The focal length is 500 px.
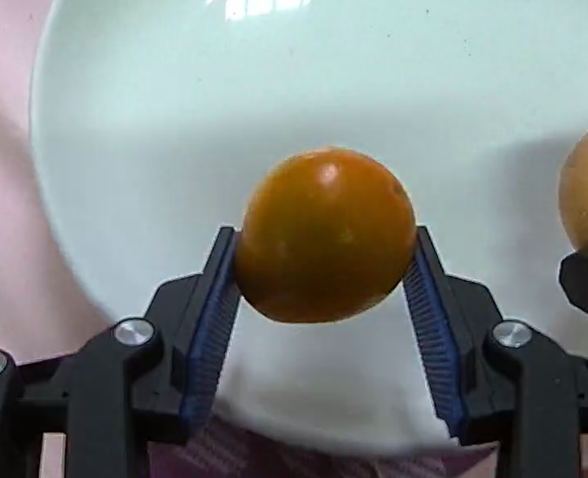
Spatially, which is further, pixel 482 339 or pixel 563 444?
pixel 482 339

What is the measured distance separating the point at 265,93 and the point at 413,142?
5.7cm

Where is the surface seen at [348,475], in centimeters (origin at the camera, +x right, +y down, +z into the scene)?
(1.6, 8.1, 15.4)

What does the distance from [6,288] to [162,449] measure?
0.076m

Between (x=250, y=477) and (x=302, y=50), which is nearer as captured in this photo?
(x=250, y=477)

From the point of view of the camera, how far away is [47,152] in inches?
5.43

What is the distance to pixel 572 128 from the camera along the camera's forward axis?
0.588ft

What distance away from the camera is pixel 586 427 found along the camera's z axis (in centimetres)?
7.0

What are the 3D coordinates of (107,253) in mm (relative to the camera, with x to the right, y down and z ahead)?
(-54, 6, 140)

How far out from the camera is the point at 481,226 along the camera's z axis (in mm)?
170

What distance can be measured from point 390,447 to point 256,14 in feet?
0.529

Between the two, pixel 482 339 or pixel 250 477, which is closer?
pixel 482 339

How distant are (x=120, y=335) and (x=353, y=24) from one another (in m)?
0.153

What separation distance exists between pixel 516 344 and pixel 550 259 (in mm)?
103

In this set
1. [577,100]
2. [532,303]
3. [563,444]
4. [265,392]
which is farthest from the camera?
[577,100]

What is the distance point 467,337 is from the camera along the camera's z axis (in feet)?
0.277

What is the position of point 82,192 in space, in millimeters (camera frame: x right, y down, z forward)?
(-65, -12, 144)

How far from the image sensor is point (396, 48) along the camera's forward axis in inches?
7.21

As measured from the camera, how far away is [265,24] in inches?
7.17

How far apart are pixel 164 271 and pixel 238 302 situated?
4.5 centimetres

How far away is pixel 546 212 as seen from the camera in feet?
0.559

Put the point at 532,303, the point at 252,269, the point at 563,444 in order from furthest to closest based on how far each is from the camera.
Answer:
the point at 532,303
the point at 252,269
the point at 563,444

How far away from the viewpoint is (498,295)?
163 mm
